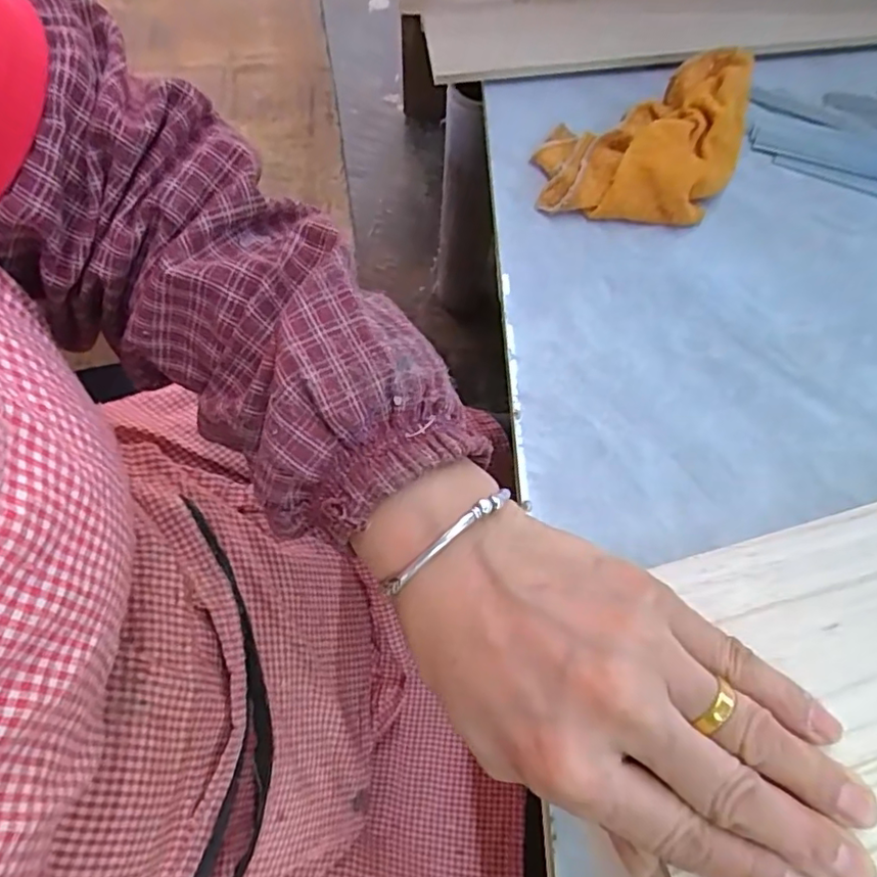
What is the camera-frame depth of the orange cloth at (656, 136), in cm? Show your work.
Opposite edges: (532, 155), (739, 155)
True span across the view ≈ 14.1 cm
Apparent span = 739 − 532 = 207 px
Focal length ≈ 610 px
Depth = focal length × true span / apparent span = 610 × 14.1 / 207 = 41.6 cm
